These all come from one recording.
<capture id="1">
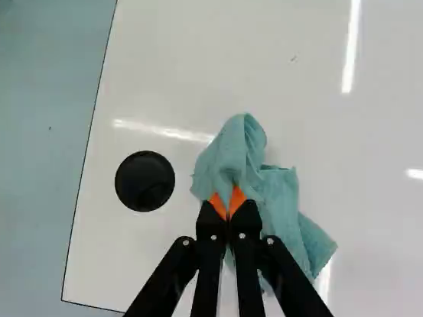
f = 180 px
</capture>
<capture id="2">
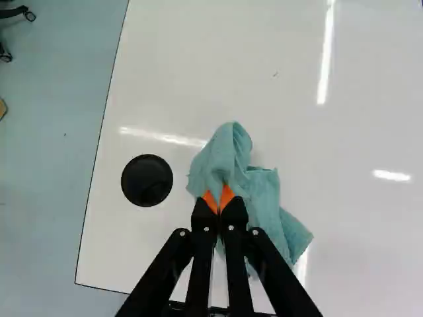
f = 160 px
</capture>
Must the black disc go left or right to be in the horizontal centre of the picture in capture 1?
Right.

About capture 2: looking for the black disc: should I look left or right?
Left.

